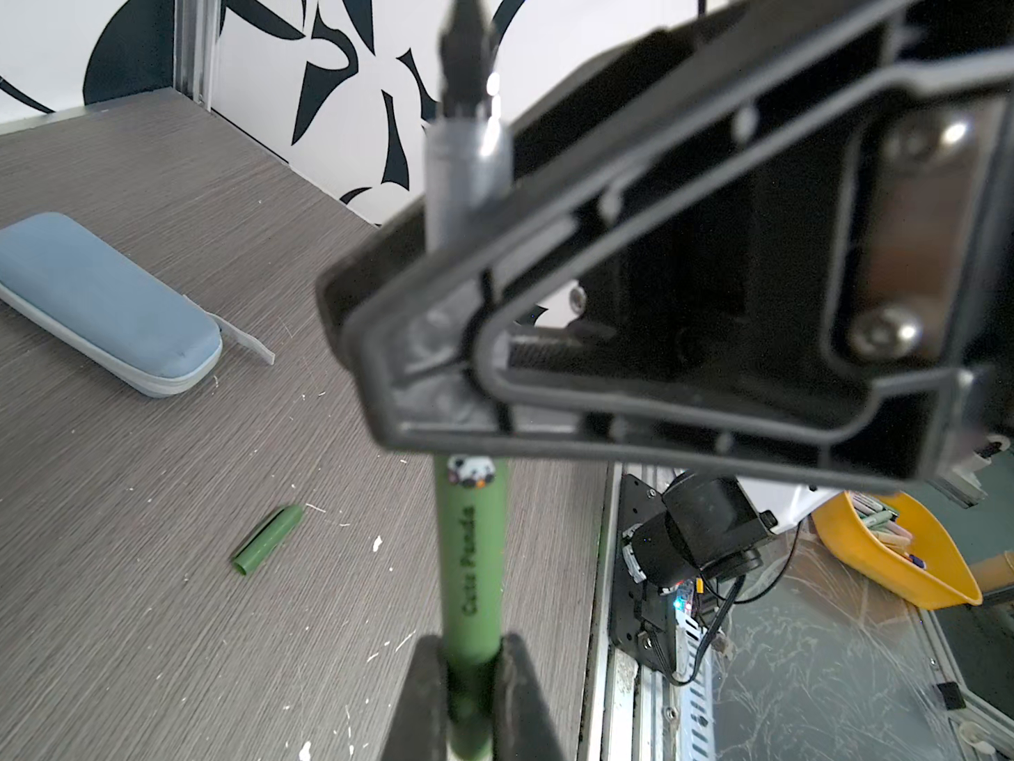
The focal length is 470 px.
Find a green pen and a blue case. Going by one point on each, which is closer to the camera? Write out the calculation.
Green pen: pixel (472, 565), depth ≈ 7.6 cm
Blue case: pixel (91, 300), depth ≈ 34.9 cm
Compare the depths: 7.6 < 34.9
Closer: green pen
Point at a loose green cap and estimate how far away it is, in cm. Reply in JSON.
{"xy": [268, 538], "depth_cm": 33.8}
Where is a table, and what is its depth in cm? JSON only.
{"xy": [33, 652], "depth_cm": 25.8}
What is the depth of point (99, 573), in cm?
29.0
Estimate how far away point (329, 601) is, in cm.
34.1
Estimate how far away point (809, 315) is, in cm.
6.5
